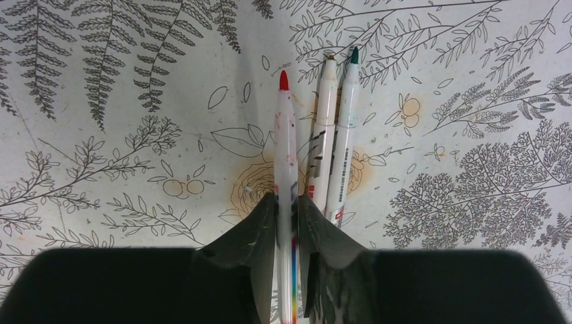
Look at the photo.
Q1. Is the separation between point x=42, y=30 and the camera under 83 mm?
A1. no

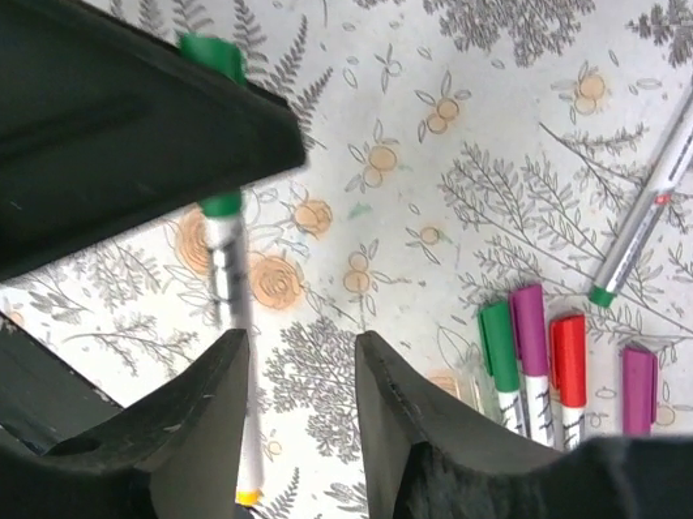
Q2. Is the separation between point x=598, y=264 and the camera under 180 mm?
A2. no

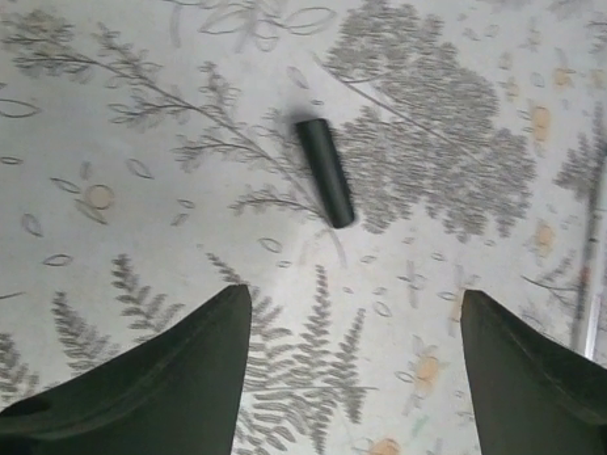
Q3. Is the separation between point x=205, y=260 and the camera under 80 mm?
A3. no

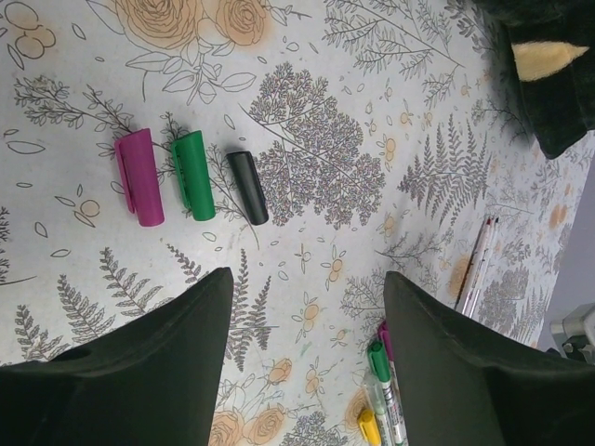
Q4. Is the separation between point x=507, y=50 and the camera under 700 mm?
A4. yes

